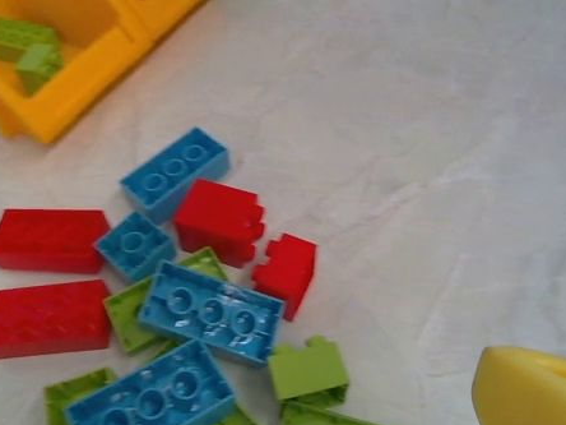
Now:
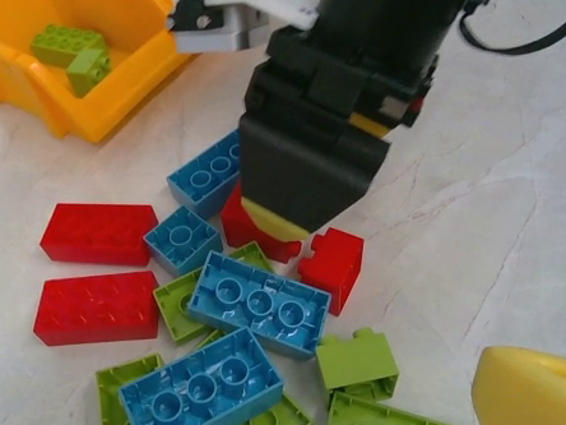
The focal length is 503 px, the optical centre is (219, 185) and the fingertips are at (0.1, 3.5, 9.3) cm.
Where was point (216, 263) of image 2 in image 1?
[168, 272]
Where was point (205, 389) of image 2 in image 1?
[155, 405]
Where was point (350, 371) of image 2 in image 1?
[302, 381]
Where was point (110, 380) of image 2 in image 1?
[59, 395]
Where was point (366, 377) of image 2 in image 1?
[318, 386]
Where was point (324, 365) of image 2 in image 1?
[276, 375]
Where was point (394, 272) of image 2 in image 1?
[348, 276]
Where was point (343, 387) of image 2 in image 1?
[295, 397]
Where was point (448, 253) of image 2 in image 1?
[400, 256]
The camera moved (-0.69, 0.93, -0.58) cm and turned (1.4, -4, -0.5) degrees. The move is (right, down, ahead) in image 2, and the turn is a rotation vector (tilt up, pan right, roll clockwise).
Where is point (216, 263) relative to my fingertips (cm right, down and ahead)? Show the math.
In image 1: (168, 272)
Lens distortion: small
With the camera's turn undone = (168, 272) rotated by (-1.4, 4, 0.5) degrees = (202, 284)
Shift in y = 284 - 263 = 21 px
Pixels from centre = 284 - 185 = 99 px
Depth = (focal length * move down - pixels from centre * move ahead) / shift = (503 * 0.93 - 99 * (-0.58)) / 21 = (467.79 - (-57.42)) / 21 = 525.21 / 21 = 25.0 cm
Right of the camera = (x - centre x) * depth / focal length = (216 - 219) * 25.0 / 503 = -0.1 cm
Down from the camera = (y - centre y) * depth / focal length = (263 - 185) * 25.0 / 503 = 3.9 cm
From the fingertips = (right, down, depth) - fingertips = (-0.1, 3.9, 25.0) - (0.1, 3.5, 9.3) = (-0.2, 0.4, 15.7) cm
Between the fingers? no
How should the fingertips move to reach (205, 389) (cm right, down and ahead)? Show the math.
In image 1: (155, 405)
Lens distortion: small
With the camera's turn undone = (155, 405) rotated by (-1.4, 4, 0.5) degrees = (188, 418)
Shift in y = 418 - 389 = 29 px
Pixels from centre = 418 - 185 = 233 px
Depth = (focal length * move down - pixels from centre * move ahead) / shift = (503 * 0.93 - 233 * (-0.58)) / 29 = (467.79 - (-135.14)) / 29 = 602.93 / 29 = 20.8 cm
Right of the camera = (x - centre x) * depth / focal length = (205 - 219) * 20.8 / 503 = -0.6 cm
Down from the camera = (y - centre y) * depth / focal length = (389 - 185) * 20.8 / 503 = 8.4 cm
From the fingertips = (right, down, depth) - fingertips = (-0.6, 8.4, 20.8) - (0.1, 3.5, 9.3) = (-0.7, 4.9, 11.5) cm
Between the fingers? no
